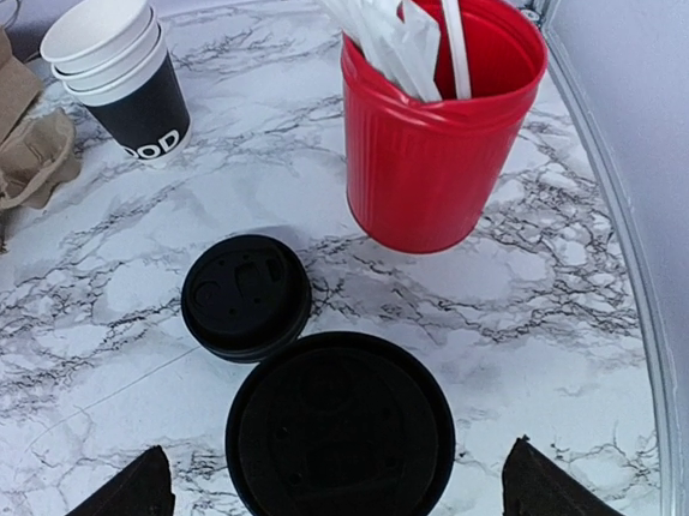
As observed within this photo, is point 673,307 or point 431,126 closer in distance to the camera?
point 431,126

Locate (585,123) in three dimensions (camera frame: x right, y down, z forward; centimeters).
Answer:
(25.0, -14.1, 36.6)

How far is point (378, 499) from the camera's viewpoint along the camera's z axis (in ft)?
0.41

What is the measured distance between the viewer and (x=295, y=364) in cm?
14.8

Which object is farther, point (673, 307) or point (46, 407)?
point (673, 307)

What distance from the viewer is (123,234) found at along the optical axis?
0.31m

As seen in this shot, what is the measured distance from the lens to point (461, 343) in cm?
26.8

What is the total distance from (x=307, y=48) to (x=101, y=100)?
22.6 centimetres

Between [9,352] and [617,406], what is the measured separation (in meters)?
0.49

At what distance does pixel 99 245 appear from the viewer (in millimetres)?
307

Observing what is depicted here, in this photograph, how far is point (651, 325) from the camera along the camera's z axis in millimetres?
267

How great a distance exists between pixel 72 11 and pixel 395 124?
0.27m

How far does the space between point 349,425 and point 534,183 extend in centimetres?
26.9

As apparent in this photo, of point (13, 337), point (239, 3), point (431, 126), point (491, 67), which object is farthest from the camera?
point (239, 3)

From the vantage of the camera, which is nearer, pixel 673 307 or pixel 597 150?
pixel 673 307

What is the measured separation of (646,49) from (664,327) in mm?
260

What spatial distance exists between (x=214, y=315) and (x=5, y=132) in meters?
0.39

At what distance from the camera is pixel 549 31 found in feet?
1.45

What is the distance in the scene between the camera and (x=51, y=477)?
0.751 ft

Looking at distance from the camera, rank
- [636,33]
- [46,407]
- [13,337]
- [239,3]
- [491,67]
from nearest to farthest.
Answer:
[491,67] → [46,407] → [13,337] → [636,33] → [239,3]

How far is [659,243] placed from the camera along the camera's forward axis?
12.04 inches

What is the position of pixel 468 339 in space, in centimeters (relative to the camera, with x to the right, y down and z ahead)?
(8.4, 5.5, 26.9)

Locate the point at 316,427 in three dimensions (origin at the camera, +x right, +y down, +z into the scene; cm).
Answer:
(-1.0, 6.0, 13.7)
